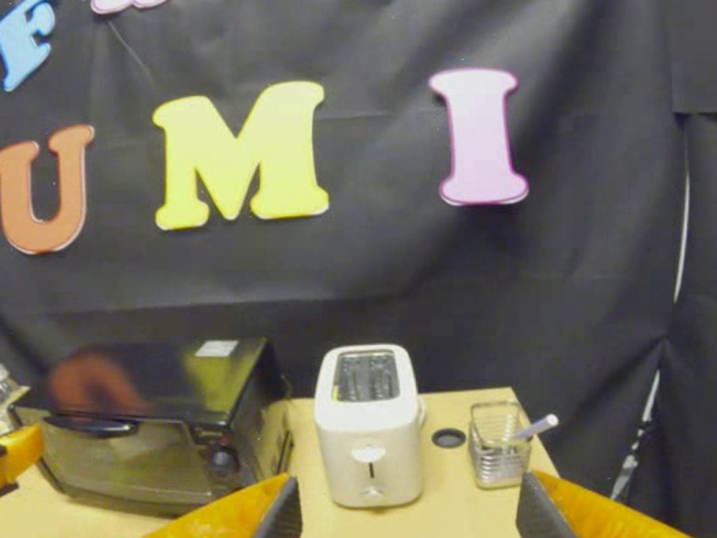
Q1. How far is the small dark disc @ (449, 438) located from the point at (112, 30)?
A1. 118.8 centimeters.

Q2. How far is the oven @ (155, 419) located from the point at (142, 210)?
A2. 58.2 centimeters.

Q3. How far is the point at (201, 321) located from the point at (268, 292)?
A3. 16.5 centimeters.

Q4. How far is the point at (82, 108) located from the point at (322, 522)?
A4. 101.9 centimeters.

Q5. Could you check which is nearer to the camera, the small dark disc @ (449, 438) or the oven @ (155, 419)?
A5. The oven.

Q6. How much distance separates the camera from the point at (653, 277)?
A6. 80.6 centimeters.

Q7. What's the depth of the point at (322, 522) in this frame?
A7. 47.1 centimeters.

